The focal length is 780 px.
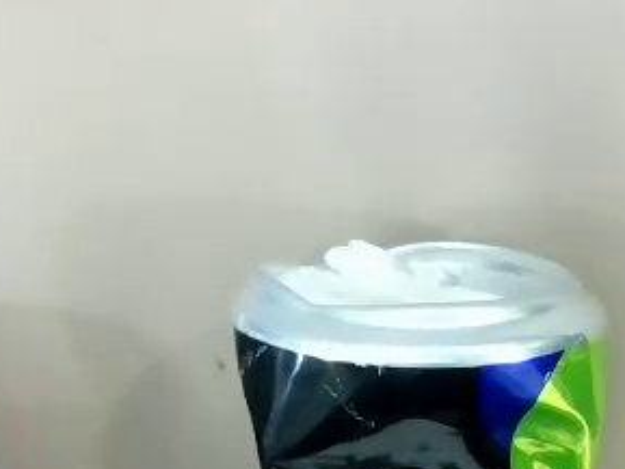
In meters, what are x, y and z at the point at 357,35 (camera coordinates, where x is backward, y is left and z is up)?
(-0.144, -0.008, 0.037)

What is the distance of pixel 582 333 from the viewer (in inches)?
4.16

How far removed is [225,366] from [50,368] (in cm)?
4.2

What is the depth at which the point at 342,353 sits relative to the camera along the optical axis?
0.104m

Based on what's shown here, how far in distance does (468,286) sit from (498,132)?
0.042m

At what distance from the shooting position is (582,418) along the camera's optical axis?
0.106m

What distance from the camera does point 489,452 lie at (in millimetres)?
103

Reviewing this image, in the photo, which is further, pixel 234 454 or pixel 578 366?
pixel 234 454

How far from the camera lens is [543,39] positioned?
13.7 cm

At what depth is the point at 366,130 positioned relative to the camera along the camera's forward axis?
147mm

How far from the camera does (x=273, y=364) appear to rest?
0.108 meters

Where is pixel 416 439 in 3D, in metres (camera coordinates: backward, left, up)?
(-0.103, -0.014, -0.028)

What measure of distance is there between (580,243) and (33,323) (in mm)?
117

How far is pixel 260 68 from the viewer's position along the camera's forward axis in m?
0.148

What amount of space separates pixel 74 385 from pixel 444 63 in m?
0.104

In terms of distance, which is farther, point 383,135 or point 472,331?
point 383,135

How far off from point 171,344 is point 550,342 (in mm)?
86

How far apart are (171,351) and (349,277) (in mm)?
62

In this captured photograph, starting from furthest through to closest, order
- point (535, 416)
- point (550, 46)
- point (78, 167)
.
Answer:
1. point (78, 167)
2. point (550, 46)
3. point (535, 416)

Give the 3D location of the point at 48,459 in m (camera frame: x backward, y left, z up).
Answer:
(-0.173, 0.063, -0.051)

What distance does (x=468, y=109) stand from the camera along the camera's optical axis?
0.142 m

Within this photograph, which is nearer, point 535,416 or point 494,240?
point 535,416

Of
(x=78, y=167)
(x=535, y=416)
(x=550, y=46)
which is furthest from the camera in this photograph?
(x=78, y=167)
